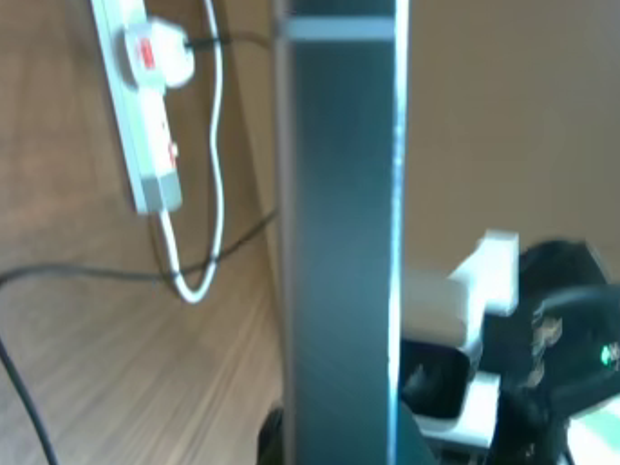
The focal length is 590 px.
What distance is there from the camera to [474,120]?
833 millimetres

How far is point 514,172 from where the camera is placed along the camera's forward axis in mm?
850

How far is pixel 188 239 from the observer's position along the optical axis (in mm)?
600

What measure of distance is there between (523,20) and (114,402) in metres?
0.703

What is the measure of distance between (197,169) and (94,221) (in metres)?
0.232

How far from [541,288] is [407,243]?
0.659 m

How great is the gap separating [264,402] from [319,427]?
78.0 cm

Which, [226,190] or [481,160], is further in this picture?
[481,160]

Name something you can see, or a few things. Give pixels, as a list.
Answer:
- black cable (11, 370)

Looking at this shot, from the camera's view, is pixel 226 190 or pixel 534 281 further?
pixel 226 190

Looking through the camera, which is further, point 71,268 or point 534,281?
point 71,268

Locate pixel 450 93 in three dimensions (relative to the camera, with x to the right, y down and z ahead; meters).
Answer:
(0.203, -0.200, 0.826)

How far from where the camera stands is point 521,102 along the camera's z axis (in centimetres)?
82.1

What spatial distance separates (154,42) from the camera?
0.446 metres

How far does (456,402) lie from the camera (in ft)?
0.542

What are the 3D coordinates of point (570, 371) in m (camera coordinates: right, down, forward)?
(0.106, 0.057, 0.232)

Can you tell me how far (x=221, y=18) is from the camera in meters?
0.813

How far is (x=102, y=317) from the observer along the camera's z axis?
424mm
